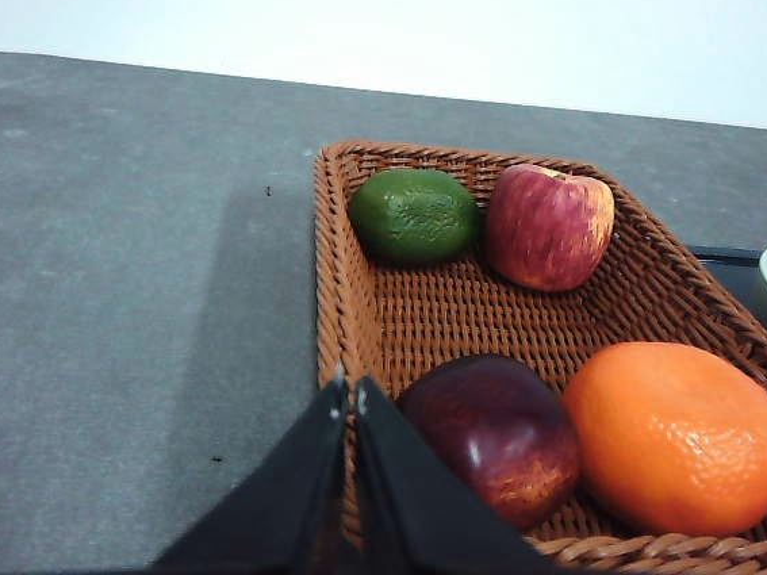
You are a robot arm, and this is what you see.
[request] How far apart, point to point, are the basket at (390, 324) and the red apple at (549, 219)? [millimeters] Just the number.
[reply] 103
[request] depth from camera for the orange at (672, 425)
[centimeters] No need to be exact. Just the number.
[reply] 21
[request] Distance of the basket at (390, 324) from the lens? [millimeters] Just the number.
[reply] 326
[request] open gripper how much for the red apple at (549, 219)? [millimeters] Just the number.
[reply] 67
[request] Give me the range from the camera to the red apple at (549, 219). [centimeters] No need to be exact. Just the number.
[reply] 33
